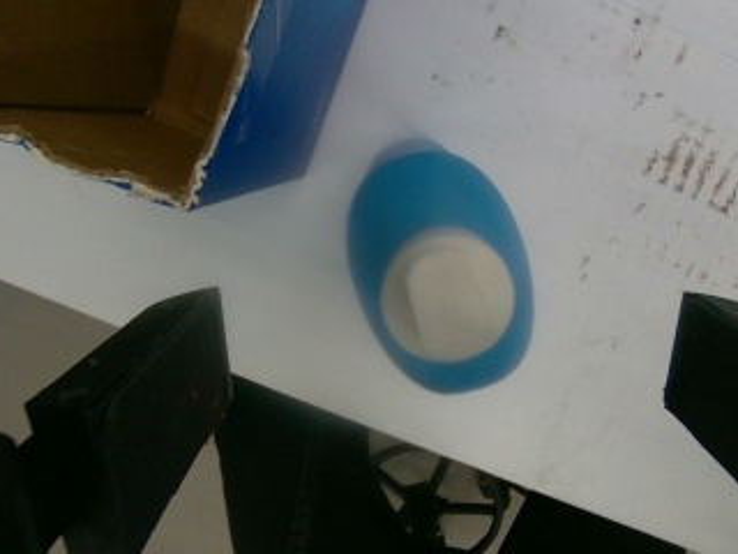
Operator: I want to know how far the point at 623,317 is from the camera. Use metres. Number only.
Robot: 0.318
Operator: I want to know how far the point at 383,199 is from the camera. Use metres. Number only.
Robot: 0.143
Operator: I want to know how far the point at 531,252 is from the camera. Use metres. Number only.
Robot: 0.310
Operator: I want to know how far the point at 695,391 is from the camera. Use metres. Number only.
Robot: 0.087
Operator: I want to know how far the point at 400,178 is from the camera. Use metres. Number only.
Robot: 0.144
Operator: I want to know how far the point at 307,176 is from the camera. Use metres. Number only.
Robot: 0.305
